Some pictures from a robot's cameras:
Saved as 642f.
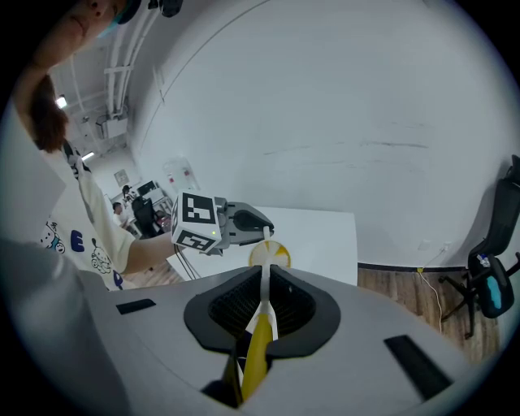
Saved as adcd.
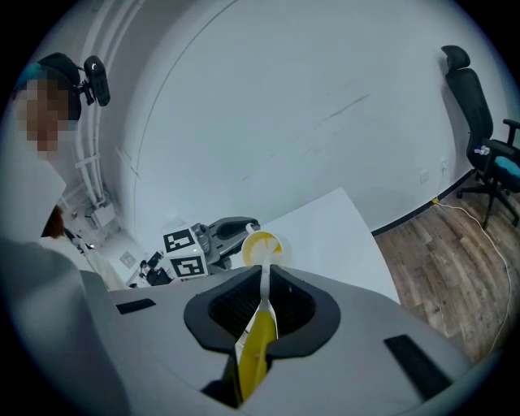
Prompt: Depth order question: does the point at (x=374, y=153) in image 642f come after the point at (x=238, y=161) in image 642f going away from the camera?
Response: no

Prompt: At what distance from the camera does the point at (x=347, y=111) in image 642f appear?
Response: around 455 mm

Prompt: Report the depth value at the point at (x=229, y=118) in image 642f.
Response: around 776 mm

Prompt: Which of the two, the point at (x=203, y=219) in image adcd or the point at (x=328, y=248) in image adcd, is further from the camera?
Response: the point at (x=203, y=219) in image adcd

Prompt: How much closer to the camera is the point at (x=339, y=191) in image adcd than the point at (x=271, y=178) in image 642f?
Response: 353 mm

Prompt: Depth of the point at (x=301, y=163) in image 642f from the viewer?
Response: around 739 mm

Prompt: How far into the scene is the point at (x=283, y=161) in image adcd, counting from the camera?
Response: around 760 mm

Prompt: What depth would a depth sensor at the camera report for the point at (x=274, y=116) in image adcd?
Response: around 620 mm

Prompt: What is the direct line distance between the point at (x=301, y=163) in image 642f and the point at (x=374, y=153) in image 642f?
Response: around 429 mm

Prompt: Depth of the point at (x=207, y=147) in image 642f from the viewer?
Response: around 1036 mm

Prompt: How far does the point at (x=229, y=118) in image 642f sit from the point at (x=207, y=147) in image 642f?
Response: around 394 mm

